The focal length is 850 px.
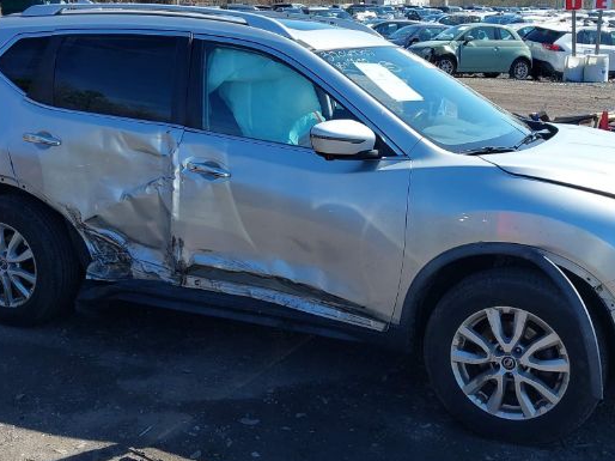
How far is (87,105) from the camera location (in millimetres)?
4895

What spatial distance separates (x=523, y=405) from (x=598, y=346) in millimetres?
440

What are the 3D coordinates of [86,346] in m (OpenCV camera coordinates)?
(-1.28, 0.67, 5.00)

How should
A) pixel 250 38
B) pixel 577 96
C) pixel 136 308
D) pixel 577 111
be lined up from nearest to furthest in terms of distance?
pixel 250 38
pixel 136 308
pixel 577 111
pixel 577 96

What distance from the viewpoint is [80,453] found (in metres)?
3.86

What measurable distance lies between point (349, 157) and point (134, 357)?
5.89 feet

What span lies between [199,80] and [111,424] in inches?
72.4

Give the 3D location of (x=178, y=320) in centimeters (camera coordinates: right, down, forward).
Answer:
(-81, 57, 544)

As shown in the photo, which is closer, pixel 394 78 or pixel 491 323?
pixel 491 323

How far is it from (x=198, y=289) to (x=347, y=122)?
4.20 ft

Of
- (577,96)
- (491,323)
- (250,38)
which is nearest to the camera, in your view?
(491,323)

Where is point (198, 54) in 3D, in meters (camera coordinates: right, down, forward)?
(-0.60, -0.96, 4.67)

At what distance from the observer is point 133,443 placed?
155 inches

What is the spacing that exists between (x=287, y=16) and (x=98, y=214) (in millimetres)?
1600

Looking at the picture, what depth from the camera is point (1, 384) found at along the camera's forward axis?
4524 millimetres

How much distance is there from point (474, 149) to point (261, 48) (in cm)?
124

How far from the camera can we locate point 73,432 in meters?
4.05

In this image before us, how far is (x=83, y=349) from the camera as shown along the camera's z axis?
16.3 feet

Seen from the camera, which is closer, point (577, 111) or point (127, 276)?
point (127, 276)

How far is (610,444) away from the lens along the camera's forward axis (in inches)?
156

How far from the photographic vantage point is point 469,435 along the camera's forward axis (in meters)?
4.00

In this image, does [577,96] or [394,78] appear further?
[577,96]

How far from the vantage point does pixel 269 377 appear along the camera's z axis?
181 inches
